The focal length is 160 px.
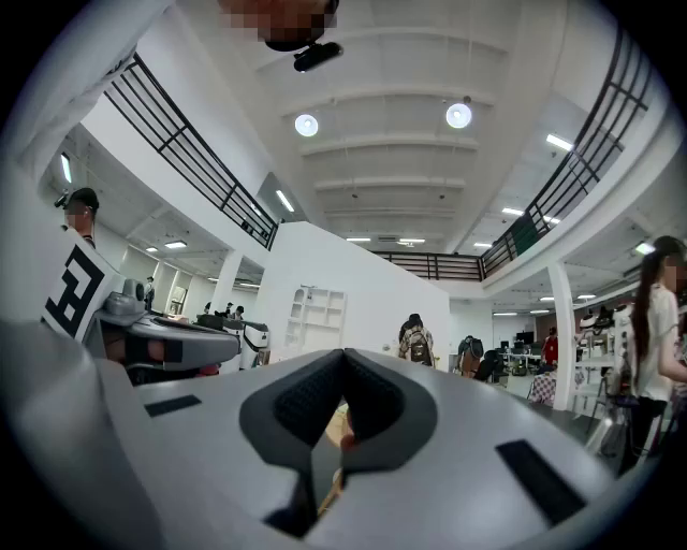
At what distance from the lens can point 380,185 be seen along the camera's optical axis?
5.228 metres

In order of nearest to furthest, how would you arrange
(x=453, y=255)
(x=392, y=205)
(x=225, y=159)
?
(x=225, y=159), (x=453, y=255), (x=392, y=205)

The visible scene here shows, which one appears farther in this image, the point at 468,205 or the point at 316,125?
the point at 468,205

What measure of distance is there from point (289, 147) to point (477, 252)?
8924 millimetres

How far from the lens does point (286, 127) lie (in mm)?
3677

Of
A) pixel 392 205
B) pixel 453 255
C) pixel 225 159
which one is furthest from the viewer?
pixel 392 205

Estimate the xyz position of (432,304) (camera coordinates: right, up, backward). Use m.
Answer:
(1.552, -0.575, -2.653)

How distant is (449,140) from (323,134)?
11.917 ft

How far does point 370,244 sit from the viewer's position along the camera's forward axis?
8141mm

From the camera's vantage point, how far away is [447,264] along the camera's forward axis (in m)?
4.328

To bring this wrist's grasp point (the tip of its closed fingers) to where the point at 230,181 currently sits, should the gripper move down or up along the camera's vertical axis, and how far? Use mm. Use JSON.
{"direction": "up", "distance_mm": 1986}

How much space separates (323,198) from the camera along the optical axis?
20.812 feet

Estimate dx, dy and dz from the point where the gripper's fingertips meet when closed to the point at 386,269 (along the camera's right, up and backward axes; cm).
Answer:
(81.3, 11.3, -292.8)

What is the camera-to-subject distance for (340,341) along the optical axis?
103.42 inches

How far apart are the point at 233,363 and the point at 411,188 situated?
266.53 inches

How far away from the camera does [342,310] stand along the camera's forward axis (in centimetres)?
277.3

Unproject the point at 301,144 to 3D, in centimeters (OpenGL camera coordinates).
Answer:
(-139.6, 408.6, -430.4)

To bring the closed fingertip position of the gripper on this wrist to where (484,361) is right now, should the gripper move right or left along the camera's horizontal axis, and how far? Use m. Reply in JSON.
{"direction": "right", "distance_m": 2.141}

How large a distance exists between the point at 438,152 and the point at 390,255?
3558 mm

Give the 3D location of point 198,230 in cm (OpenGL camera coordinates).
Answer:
(-274.0, 78.1, -236.6)

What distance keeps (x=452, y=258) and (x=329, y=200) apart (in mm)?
5122

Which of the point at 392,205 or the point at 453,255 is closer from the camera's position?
the point at 453,255

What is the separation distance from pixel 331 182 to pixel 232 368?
620.7 cm

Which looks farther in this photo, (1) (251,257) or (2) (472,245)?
(2) (472,245)

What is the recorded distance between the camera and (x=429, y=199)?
5387mm

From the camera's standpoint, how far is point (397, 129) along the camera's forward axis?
355.1 centimetres

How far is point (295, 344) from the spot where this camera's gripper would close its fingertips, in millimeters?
3027
